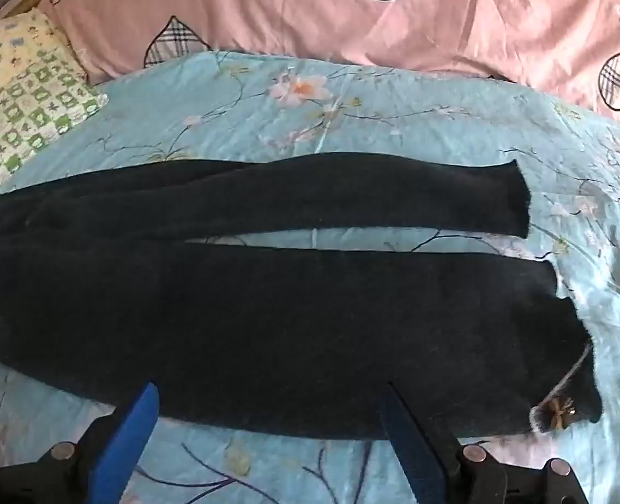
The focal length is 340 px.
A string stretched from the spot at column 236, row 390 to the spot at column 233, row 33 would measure 618 millimetres.
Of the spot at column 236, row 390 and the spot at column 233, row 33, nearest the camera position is the spot at column 236, row 390.
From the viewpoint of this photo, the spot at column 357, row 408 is 134 millimetres away.
